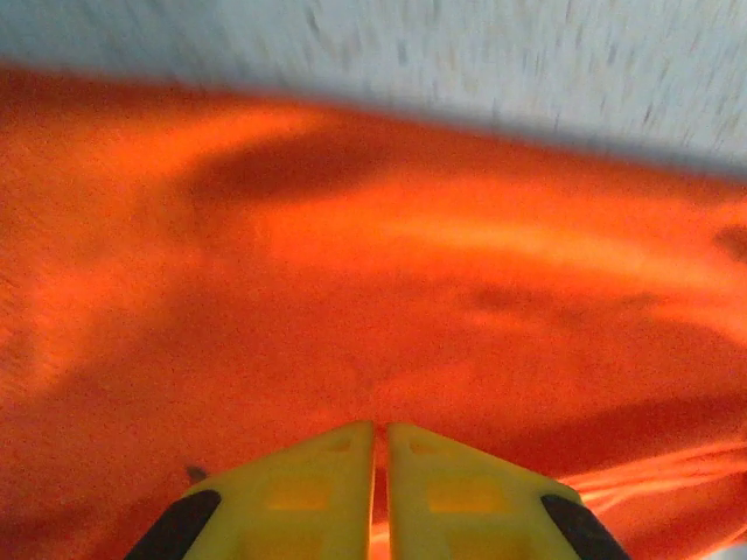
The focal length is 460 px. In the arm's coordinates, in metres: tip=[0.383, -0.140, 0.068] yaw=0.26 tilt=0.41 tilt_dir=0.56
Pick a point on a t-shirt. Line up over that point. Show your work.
T-shirt: pixel (384, 268)
Where the gripper would land: (313, 333)
Gap right in the picture: about 0.023 m
Gap up in the picture: about 0.018 m
Picture right, in the arm's axes = (cos(yaw), sin(yaw)) = (cos(0.26), sin(0.26)) = (0.966, 0.257)
Picture up, in the arm's axes = (-sin(yaw), cos(yaw)) = (-0.257, 0.966)
Move = gap right * picture right + gap up * picture up = 0.023 * (0.966, 0.257) + 0.018 * (-0.257, 0.966) = (0.018, 0.023) m
Target = tip + move = (0.383, -0.140) + (0.018, 0.023) = (0.401, -0.117) m
Length of the move = sqrt(0.018^2 + 0.023^2) = 0.029 m
Lined up to begin with (within 0.02 m)? 0.029 >= 0.02, so no
